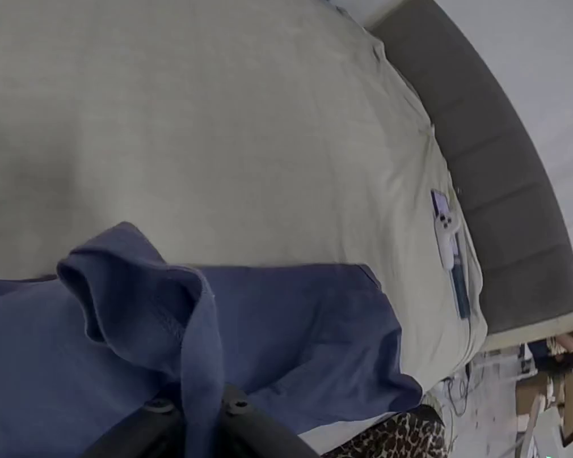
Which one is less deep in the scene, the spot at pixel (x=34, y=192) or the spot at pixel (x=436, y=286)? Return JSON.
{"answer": "spot at pixel (x=34, y=192)"}
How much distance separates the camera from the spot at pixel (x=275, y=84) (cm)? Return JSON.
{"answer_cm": 49}
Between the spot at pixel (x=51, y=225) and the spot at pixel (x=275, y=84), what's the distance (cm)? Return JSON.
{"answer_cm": 41}
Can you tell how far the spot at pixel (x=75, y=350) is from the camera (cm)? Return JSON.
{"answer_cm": 18}
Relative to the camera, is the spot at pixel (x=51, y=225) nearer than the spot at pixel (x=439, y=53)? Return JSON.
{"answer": true}
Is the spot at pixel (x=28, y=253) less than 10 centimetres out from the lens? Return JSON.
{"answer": false}
